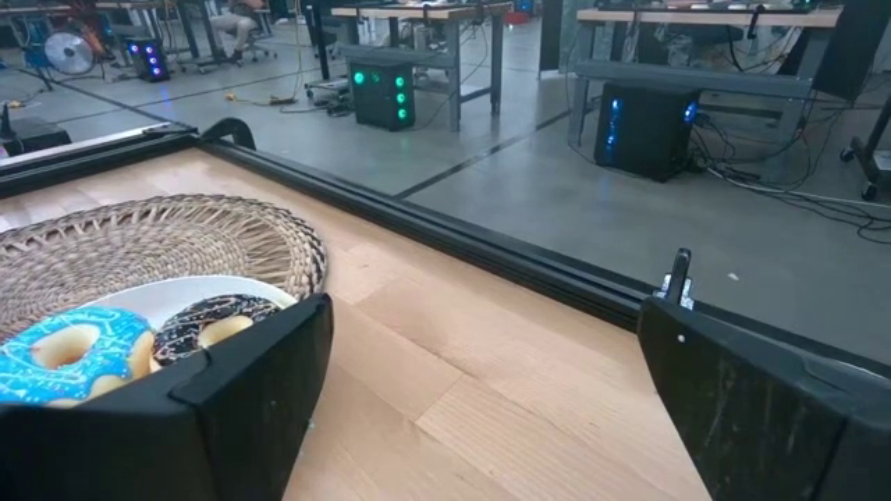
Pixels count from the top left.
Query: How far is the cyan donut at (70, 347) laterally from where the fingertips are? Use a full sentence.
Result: The lateral offset of the cyan donut at (70, 347) from the gripper fingertips is 9.3 inches to the left.
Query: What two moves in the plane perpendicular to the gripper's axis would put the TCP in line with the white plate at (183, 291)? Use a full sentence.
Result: The sideways and vertical offset from the gripper's axis to the white plate at (183, 291) is 8.1 inches to the left and 3.6 inches down.
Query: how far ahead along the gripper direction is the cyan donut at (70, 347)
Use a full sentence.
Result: Along the tool axis, the cyan donut at (70, 347) sits beyond the tool tip by 5.3 inches.
